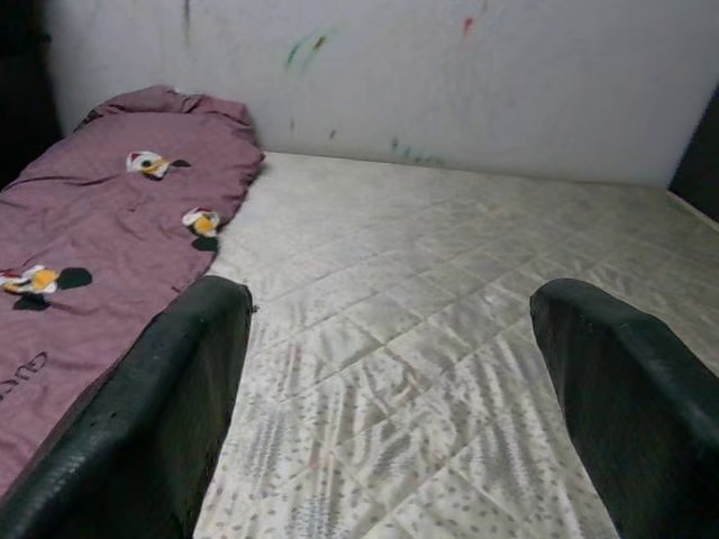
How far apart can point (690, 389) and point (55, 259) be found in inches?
34.11

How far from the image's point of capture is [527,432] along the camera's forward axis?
1.862 feet

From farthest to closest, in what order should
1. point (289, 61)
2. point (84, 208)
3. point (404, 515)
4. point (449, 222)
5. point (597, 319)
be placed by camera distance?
point (289, 61) → point (449, 222) → point (84, 208) → point (404, 515) → point (597, 319)

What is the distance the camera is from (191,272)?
76.3cm

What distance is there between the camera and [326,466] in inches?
19.84

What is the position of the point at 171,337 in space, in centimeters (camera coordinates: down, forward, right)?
(1.1, 7.0, -2.9)

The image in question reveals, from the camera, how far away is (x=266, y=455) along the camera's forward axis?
50.8 cm

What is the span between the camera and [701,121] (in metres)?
1.237

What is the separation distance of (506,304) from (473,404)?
24.8cm

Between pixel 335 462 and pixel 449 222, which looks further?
pixel 449 222

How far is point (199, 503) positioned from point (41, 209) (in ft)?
3.263

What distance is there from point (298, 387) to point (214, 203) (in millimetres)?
499

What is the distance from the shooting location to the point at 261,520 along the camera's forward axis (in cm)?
44.9

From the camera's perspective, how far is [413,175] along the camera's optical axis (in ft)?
4.100

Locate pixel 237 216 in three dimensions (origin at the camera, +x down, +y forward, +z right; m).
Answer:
(-0.104, 0.962, -0.258)

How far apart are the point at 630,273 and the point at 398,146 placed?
26.78 inches

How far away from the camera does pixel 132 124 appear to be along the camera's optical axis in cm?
112.0

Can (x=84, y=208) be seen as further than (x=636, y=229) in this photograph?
No

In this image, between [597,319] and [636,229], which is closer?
[597,319]

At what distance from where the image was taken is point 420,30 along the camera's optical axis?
1.158 metres

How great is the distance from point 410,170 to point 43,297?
0.913m

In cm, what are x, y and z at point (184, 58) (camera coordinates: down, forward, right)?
(-53.9, 119.2, -45.8)

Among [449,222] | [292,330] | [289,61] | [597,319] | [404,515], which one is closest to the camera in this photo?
[597,319]
